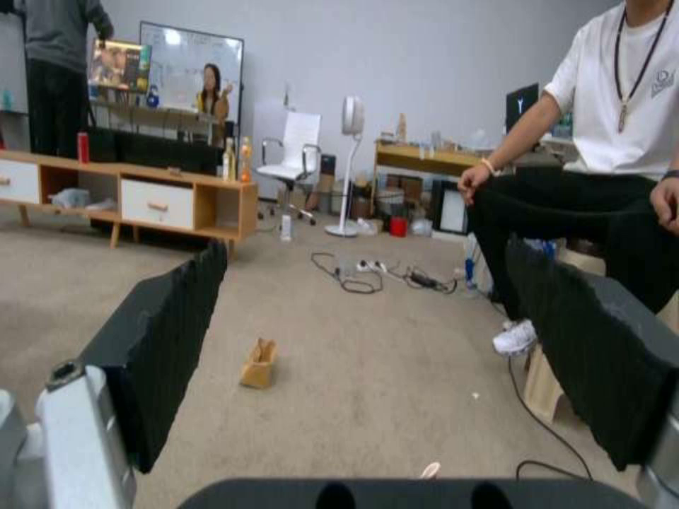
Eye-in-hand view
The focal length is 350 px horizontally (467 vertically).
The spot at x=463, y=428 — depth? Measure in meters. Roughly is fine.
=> 1.04 m
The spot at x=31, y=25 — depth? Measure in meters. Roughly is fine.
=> 2.38 m
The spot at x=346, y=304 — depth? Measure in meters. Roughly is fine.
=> 1.80 m
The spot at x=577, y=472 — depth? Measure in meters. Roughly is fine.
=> 0.93 m
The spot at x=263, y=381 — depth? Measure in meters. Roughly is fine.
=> 1.07 m
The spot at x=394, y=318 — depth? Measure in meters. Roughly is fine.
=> 1.72 m
